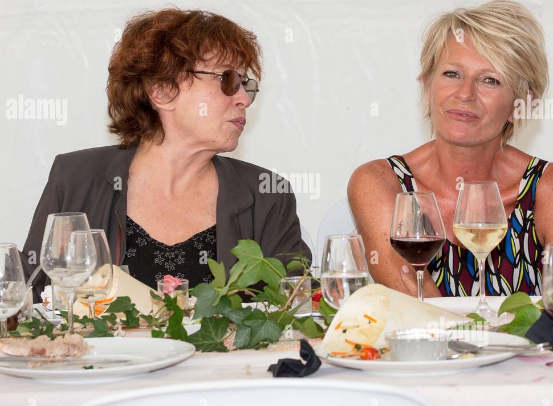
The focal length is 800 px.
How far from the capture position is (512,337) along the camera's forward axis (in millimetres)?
1239

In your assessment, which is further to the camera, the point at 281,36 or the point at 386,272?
the point at 281,36

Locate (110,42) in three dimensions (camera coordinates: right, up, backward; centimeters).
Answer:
(-79, 77, -383)

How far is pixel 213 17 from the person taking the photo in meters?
2.72

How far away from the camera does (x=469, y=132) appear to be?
2.39 meters

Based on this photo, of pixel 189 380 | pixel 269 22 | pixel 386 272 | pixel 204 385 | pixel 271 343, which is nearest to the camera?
pixel 204 385

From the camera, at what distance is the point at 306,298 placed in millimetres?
1507

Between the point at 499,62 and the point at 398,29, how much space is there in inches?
55.3

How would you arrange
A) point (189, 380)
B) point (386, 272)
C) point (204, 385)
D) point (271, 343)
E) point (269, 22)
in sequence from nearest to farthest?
point (204, 385) → point (189, 380) → point (271, 343) → point (386, 272) → point (269, 22)

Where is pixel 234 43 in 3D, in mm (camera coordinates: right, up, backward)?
(-138, 528, -2654)

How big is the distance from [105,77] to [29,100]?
39cm

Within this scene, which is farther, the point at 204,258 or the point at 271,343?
the point at 204,258

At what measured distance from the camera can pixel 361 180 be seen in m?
2.44

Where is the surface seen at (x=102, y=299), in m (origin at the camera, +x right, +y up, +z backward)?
(-0.35, -0.19, -1.61)

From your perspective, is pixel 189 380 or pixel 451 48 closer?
pixel 189 380

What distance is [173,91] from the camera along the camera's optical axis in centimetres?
266

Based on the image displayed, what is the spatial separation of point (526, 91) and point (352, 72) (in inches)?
55.0

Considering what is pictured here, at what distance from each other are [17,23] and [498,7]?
7.86 feet

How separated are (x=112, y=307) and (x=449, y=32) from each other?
1456 millimetres

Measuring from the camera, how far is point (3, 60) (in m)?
3.90

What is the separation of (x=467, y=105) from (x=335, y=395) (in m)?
1.70

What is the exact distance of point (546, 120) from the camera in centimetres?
362

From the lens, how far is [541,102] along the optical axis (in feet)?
8.64
